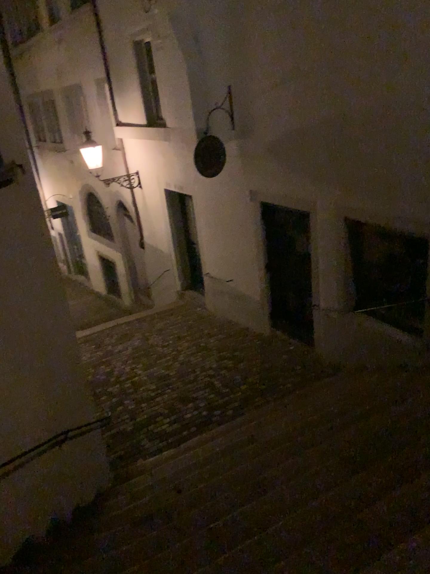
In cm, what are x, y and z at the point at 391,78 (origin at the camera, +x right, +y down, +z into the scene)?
(163, -186, 435)

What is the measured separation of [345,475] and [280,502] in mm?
446

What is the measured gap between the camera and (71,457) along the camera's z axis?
400cm

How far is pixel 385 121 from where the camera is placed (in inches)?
182

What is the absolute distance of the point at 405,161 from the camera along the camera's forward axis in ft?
15.3

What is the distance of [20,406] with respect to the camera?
3383 millimetres

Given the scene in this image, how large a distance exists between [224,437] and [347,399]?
4.24 feet

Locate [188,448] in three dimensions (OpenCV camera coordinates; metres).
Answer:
(-0.26, 1.71, 4.82)

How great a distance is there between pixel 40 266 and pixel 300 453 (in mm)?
2476

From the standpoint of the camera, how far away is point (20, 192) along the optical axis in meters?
3.46

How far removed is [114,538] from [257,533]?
122cm

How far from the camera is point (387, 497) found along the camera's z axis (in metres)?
2.46

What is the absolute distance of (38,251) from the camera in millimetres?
3596

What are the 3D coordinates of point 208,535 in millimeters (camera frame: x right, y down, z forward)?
(-34, 1525, 2832)

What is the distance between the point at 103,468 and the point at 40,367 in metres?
1.49

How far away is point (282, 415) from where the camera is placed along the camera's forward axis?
4926 millimetres

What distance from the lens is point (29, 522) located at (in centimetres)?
339
